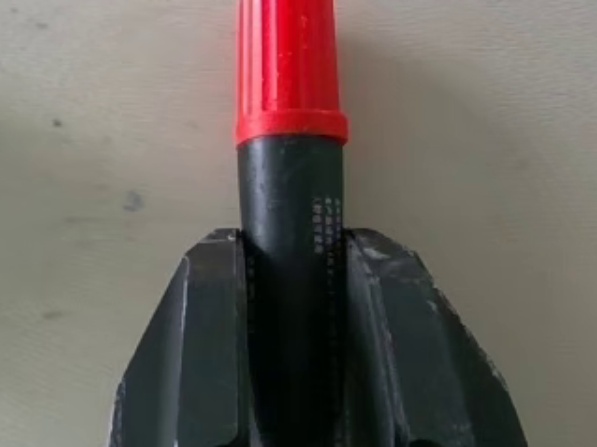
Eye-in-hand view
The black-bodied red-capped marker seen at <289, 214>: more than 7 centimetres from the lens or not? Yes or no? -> yes
